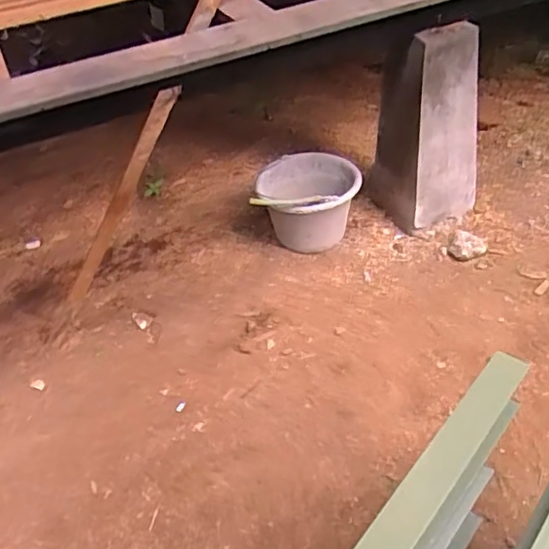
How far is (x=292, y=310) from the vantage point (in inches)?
62.17

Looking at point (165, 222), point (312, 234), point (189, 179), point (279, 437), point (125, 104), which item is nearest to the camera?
point (125, 104)

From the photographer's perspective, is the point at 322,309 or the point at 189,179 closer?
the point at 322,309

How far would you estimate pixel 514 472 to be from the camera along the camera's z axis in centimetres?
116.7

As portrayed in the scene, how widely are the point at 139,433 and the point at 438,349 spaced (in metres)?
0.71

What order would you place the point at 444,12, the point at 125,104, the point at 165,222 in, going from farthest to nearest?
the point at 165,222
the point at 444,12
the point at 125,104

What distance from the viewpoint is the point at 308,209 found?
158.9cm

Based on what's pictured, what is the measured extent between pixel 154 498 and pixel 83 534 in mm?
143

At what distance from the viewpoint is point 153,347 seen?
1.56 m

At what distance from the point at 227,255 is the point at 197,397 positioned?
47.3cm

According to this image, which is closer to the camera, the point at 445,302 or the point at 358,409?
the point at 358,409

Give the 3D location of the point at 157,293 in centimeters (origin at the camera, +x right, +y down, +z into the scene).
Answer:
(-32.2, 5.2, 166.0)

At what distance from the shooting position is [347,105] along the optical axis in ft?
8.57

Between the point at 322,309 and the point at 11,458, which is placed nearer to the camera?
the point at 11,458

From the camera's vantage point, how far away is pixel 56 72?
1036mm

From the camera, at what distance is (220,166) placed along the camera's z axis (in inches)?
82.48

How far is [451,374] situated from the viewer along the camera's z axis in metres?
1.38

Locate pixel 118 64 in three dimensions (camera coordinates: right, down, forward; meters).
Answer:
(-0.267, -0.359, 1.030)

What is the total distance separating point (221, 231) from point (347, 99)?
3.539 feet

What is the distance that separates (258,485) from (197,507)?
12.7 centimetres

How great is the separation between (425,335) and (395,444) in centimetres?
33.1

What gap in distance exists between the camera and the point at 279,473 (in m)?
1.22

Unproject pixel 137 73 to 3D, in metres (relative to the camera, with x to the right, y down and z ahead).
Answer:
(-0.235, -0.345, 1.035)
